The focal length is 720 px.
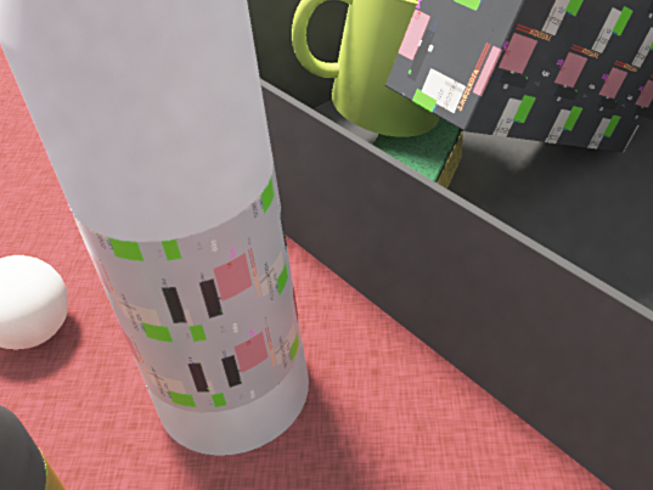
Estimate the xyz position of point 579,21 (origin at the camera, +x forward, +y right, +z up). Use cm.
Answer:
(40.2, 14.3, 12.6)

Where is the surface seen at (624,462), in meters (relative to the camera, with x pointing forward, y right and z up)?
(0.332, 0.140, -0.103)

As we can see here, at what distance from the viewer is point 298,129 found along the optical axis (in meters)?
0.421

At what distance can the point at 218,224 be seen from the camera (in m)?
0.283

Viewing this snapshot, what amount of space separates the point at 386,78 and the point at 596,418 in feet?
0.850

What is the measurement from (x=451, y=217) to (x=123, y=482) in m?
0.219

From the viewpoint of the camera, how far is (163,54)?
232mm

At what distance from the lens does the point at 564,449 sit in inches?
14.39

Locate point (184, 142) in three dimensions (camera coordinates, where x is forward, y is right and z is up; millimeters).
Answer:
(254, -50, 36)

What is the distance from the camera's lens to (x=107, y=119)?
0.796ft

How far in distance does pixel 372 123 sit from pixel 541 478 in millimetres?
263

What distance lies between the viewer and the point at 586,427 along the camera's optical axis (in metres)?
0.342

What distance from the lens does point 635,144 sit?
0.552m

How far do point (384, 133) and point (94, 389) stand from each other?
0.842 feet

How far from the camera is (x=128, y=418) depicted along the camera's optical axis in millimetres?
407

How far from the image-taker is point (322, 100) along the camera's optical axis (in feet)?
2.063
